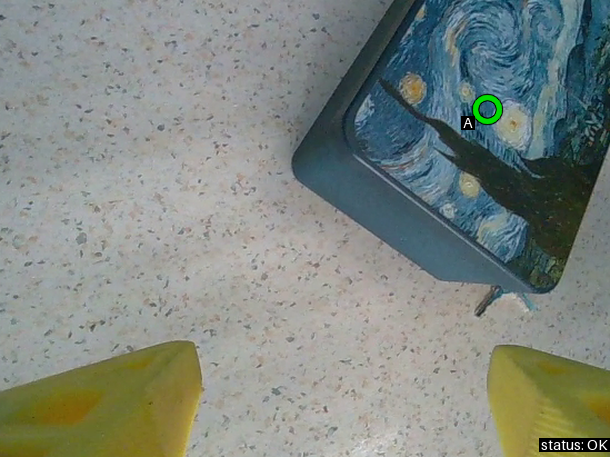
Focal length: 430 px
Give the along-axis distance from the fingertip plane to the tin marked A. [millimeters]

127 mm

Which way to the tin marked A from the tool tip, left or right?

Right

